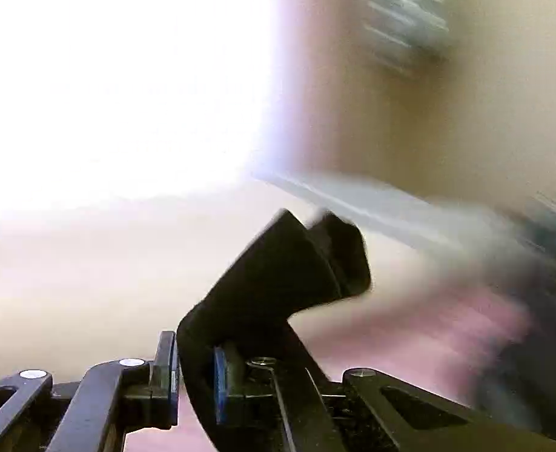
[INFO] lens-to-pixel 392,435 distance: 3 inches
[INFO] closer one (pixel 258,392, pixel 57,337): pixel 258,392
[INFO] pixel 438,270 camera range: 25 inches
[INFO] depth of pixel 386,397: 3 inches
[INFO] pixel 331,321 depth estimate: 21 inches
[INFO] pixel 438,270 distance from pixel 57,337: 21 inches
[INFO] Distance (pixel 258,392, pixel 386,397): 1 inch
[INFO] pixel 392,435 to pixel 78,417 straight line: 2 inches
